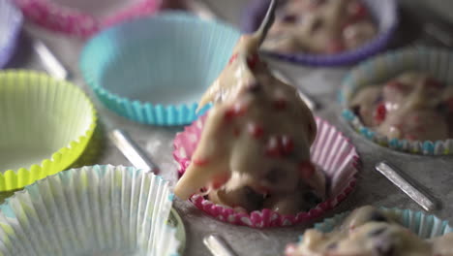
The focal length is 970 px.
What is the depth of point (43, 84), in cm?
39.4
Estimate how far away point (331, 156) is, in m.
0.366
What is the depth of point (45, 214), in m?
0.339
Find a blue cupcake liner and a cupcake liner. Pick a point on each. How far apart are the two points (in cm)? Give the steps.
Blue cupcake liner: at (157, 66), depth ≈ 43.8 cm
Cupcake liner: at (320, 155), depth ≈ 37.0 cm
Gap in the image plane ≈ 7.7 cm
Depth gap = 43.8 - 37.0 = 6.8 cm
Straight-line distance = sqrt(gap in the image plane^2 + depth gap^2) = sqrt(7.7^2 + 6.8^2) = 10.3 cm
